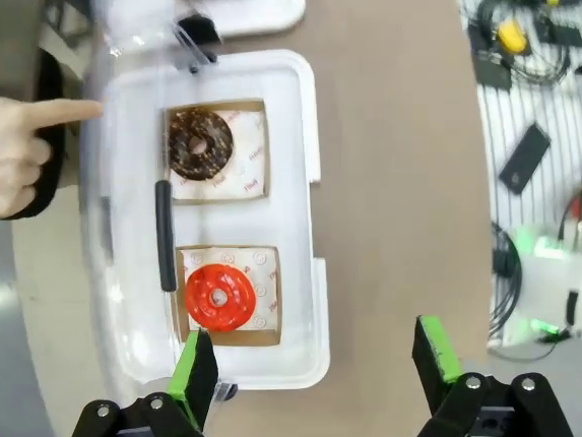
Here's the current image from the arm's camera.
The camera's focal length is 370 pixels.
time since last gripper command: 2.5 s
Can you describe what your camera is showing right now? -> I see a white tray with a clear lid holding two donuts in separate cardboard boxes on a brown surface, with a person's hand at the left and my gripper's black and green fingers at the bottom.
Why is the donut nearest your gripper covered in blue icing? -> It isn't blue; its icing is red.
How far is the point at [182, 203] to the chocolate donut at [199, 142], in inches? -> 3.4 inches.
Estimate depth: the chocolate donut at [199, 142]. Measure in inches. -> 18.1 inches.
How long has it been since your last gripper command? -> It has been 2.5 seconds since my last gripper command.
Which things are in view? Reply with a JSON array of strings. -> ["chocolate donut", "red donut", "cardboard boxes", "white tray", "clear lid", "person's hand", "black cables", "gripper fingers"]
